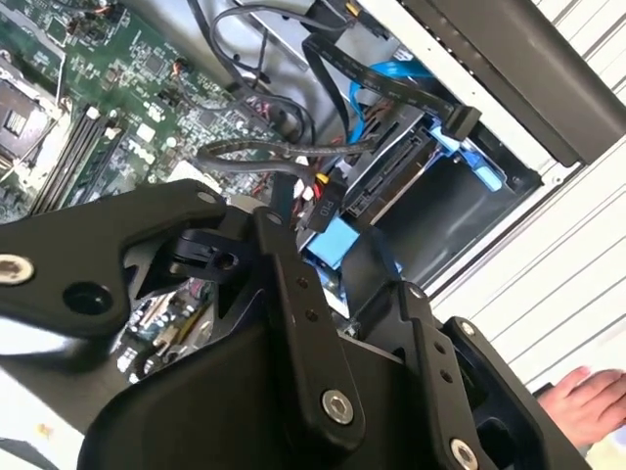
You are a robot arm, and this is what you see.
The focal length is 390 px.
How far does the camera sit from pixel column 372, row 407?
3.1 inches
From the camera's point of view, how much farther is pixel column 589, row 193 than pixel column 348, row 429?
11.6 inches
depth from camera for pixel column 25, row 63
12.6 inches
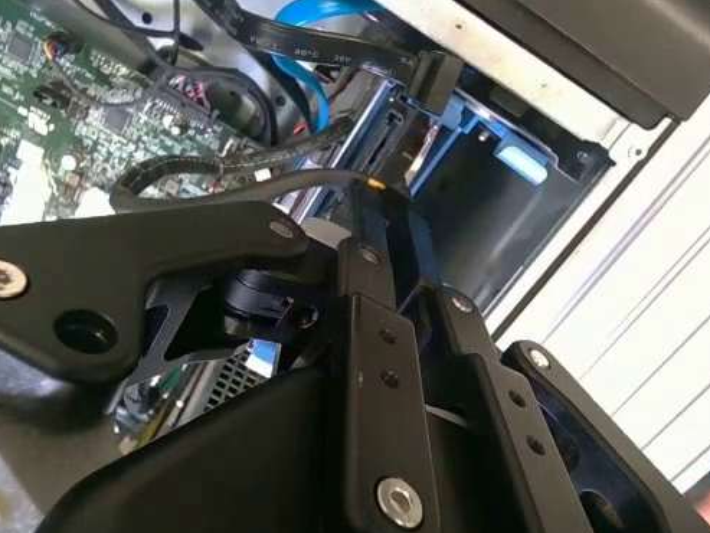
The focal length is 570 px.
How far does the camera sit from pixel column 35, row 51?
11.7 inches
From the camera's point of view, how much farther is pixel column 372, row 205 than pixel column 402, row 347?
2.2 inches
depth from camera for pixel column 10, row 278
2.9 inches
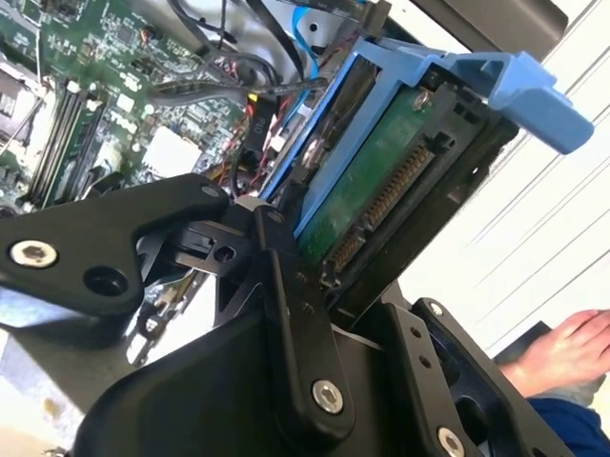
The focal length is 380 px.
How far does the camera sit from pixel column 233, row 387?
2.6 inches
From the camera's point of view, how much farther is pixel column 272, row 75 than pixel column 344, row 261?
8.6 inches
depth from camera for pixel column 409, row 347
3.6 inches
